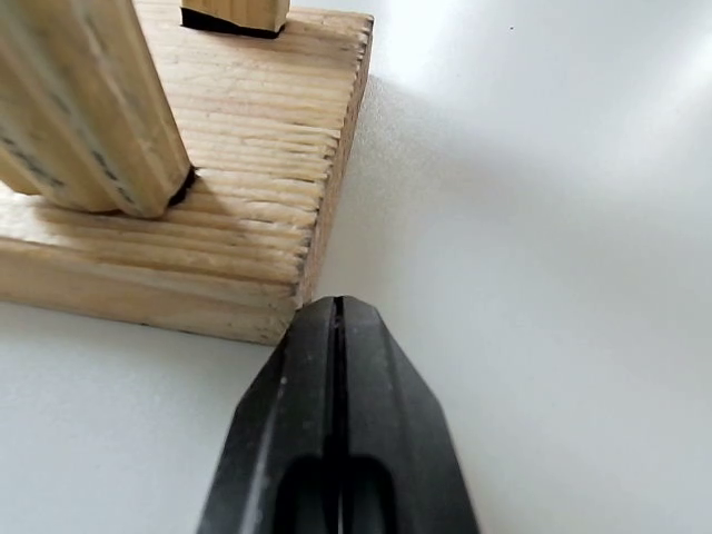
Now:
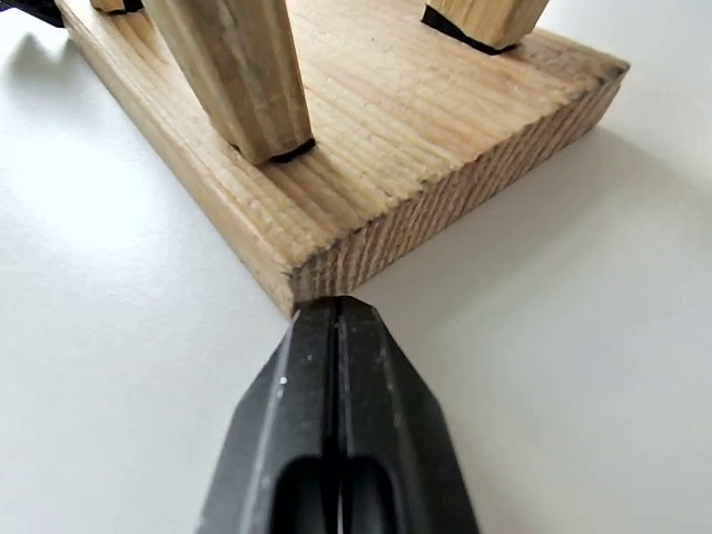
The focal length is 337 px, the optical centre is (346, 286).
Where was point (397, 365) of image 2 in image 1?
on the gripper
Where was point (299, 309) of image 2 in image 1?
on the gripper
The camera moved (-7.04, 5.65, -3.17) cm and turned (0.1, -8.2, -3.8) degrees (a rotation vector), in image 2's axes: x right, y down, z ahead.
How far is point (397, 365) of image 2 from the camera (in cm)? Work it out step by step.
Match in image 1: it moves with the camera, so can't triangulate
Depth ~ 6.6 cm
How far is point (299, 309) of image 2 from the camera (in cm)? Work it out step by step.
Match in image 1: it moves with the camera, so can't triangulate
Depth ~ 8.7 cm
